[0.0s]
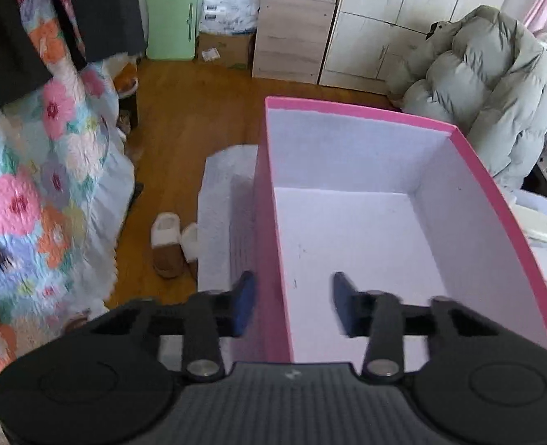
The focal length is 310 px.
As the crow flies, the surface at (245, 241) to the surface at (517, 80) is 907 mm.
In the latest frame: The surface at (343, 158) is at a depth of 300 mm.
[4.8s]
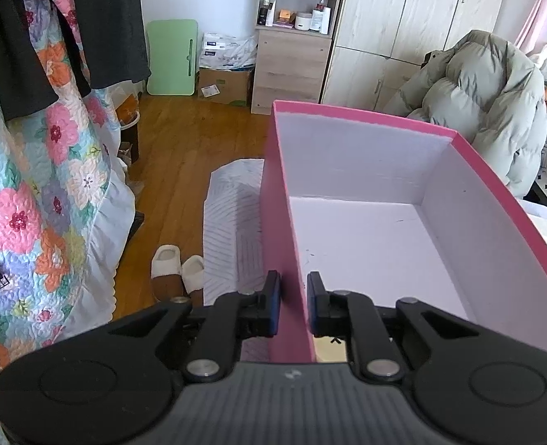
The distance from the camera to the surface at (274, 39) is 1645 mm.
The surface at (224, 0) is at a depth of 1665 mm.
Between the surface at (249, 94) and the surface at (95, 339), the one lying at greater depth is the surface at (249, 94).
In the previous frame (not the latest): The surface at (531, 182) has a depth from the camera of 824 mm.
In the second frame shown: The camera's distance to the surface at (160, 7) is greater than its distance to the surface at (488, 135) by 928 mm.
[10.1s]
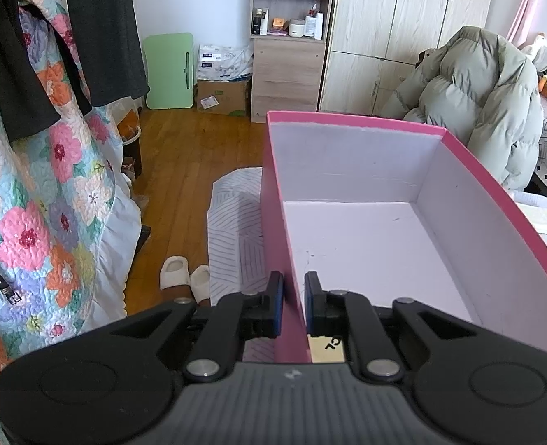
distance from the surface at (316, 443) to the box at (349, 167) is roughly 306 mm
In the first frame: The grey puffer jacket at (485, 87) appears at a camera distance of 755 mm.
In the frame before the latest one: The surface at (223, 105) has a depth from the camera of 2062 mm.
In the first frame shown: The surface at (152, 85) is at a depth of 1743 mm.
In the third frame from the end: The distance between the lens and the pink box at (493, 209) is 225 mm.
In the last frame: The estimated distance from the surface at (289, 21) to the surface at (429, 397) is 2093 mm.
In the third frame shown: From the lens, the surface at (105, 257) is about 895 mm away.
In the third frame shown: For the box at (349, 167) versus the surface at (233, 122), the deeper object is the surface at (233, 122).
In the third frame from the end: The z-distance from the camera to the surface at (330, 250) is 293 mm.
